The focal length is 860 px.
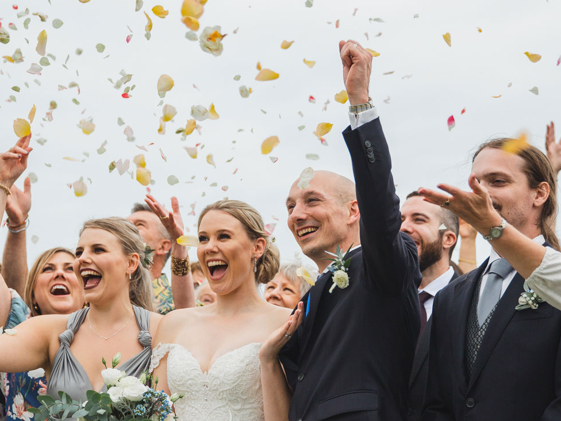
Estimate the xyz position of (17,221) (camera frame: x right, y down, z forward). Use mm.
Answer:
(-1930, 84, 6304)

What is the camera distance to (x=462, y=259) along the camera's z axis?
7.72m

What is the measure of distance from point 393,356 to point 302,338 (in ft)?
1.76

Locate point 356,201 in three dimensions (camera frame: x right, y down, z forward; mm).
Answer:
(436, -53, 4968)

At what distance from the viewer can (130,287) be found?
20.6 ft

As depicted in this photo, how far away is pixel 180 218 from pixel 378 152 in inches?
103

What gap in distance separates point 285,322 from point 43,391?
5.17 feet

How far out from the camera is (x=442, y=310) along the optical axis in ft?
14.3

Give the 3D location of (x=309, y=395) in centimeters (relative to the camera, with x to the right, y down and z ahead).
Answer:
(15, 93, 429)

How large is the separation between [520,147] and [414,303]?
3.25ft

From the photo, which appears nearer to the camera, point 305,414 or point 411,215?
point 305,414

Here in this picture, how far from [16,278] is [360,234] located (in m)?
3.64

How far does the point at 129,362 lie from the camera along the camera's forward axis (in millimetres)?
5209

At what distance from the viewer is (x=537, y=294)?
3.70 meters

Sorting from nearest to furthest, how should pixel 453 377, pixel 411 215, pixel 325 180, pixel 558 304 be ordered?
pixel 558 304
pixel 453 377
pixel 325 180
pixel 411 215

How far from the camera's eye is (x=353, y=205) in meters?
4.93

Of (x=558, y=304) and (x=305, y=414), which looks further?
(x=305, y=414)

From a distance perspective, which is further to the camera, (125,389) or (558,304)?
(125,389)

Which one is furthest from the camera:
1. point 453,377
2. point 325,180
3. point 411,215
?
point 411,215

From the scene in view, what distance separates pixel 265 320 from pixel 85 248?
140 cm

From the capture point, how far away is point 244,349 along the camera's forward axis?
15.8ft

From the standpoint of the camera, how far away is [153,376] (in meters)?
5.02

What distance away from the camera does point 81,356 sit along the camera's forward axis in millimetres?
5290
